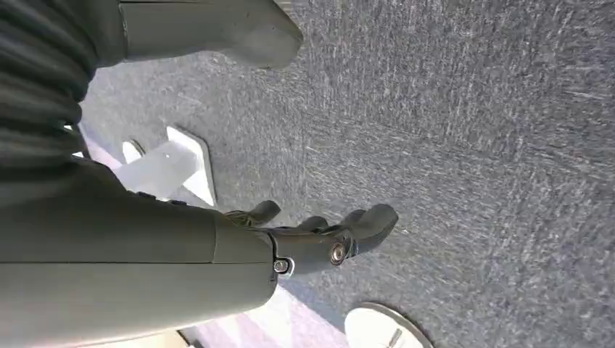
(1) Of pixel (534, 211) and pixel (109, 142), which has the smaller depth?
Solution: Pixel (534, 211).
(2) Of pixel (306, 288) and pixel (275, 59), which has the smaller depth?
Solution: Pixel (275, 59).
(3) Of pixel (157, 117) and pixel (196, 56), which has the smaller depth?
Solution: Pixel (196, 56).
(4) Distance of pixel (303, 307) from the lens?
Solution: About 51.3 inches.
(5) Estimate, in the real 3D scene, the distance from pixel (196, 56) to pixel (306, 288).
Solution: About 35.1 inches.
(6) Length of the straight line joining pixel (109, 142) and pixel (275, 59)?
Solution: About 80.1 inches.
